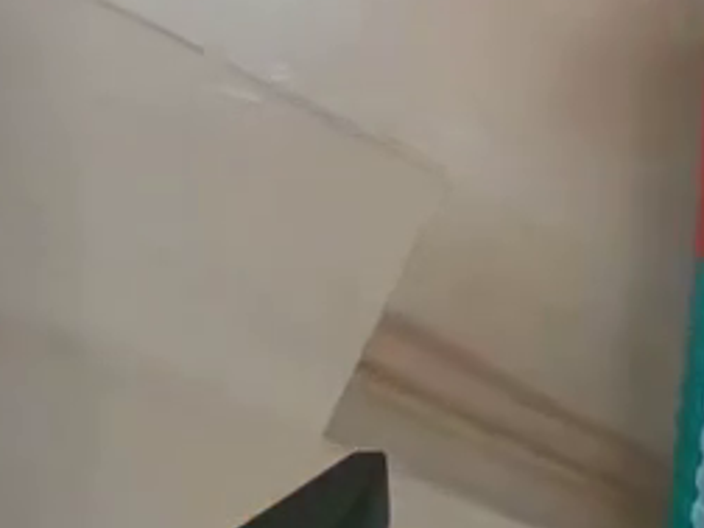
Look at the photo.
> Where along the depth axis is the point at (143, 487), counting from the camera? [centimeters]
around 14.1 cm
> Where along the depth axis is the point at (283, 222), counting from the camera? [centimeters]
around 13.7 cm
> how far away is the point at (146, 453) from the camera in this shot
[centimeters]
around 14.1 cm
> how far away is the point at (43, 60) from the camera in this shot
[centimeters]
around 13.3 cm
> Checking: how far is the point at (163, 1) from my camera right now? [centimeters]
around 13.3 cm
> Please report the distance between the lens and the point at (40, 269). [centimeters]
around 13.6 cm
